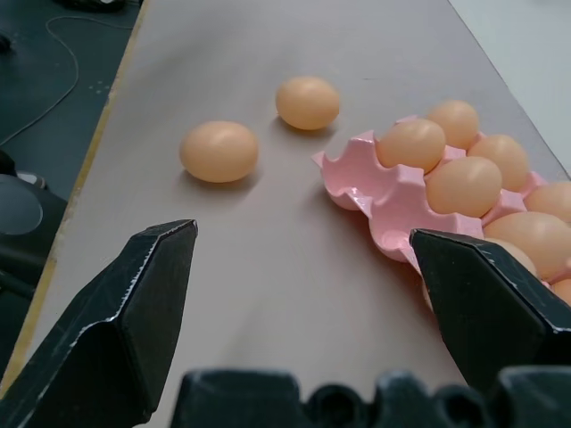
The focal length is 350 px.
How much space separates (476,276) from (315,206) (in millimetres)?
169

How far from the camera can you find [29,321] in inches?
6.49

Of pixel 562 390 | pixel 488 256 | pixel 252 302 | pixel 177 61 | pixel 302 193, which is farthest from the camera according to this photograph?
pixel 177 61

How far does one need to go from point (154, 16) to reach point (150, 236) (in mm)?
370

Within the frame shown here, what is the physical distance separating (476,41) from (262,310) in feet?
1.515

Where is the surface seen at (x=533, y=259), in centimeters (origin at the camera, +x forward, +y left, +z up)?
(19.2, -14.0, -2.5)

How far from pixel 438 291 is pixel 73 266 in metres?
0.185

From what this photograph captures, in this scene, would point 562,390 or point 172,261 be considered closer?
point 562,390

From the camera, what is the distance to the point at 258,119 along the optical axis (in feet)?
0.928

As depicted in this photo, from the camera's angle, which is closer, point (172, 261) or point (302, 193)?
point (172, 261)

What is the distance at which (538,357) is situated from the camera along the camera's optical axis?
5.9 cm

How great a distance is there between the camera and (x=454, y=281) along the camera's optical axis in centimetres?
8.0

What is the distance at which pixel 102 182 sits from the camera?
0.226 meters

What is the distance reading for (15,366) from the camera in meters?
0.153

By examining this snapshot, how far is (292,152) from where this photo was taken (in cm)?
26.6

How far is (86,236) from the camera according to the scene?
0.202 metres

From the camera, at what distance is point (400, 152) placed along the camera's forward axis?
9.31 inches

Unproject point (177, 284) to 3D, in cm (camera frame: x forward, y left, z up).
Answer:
(8.4, 2.5, -1.7)

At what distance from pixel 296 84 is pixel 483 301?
22.4 centimetres

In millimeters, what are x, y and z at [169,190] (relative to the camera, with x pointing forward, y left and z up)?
(229, 72, 15)

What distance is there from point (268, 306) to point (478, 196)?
14.3 centimetres

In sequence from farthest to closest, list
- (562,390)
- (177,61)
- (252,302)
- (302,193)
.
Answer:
1. (177,61)
2. (302,193)
3. (252,302)
4. (562,390)

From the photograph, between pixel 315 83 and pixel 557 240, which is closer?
pixel 557 240
